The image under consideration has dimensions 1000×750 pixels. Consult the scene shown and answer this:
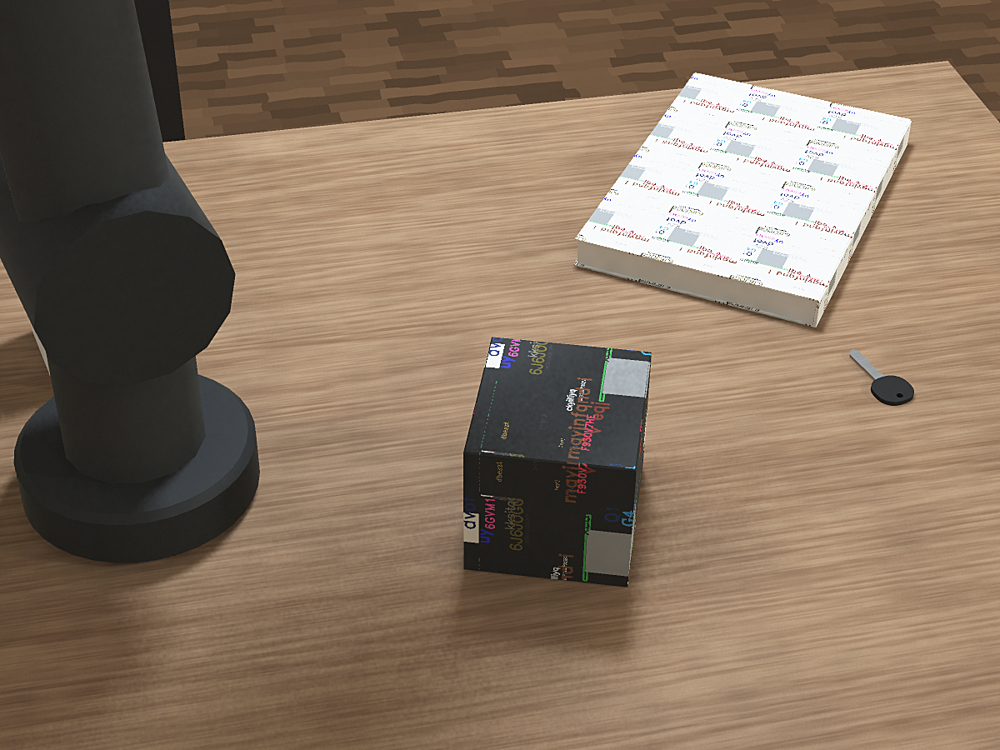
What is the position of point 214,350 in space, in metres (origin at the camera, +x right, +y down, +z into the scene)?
(-0.171, -0.015, 1.074)

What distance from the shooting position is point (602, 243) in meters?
1.129

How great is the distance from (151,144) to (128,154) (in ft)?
0.052

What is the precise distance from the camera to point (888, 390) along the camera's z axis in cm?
104.5

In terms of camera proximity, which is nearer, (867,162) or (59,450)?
(59,450)

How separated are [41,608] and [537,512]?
256 millimetres

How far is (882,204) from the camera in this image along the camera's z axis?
3.948ft

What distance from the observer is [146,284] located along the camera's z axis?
84.0 cm

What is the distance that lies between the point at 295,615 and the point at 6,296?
1.110 ft

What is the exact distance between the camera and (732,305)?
3.649ft

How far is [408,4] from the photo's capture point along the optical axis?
127.76 inches

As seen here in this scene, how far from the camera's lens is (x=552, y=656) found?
34.86 inches

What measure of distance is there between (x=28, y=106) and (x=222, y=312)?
14.0cm

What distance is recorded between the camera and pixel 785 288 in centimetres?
109.3

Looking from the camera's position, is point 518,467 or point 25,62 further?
point 518,467

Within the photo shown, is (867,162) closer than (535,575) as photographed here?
No

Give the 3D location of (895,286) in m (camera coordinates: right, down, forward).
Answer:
(0.250, -0.056, 1.131)
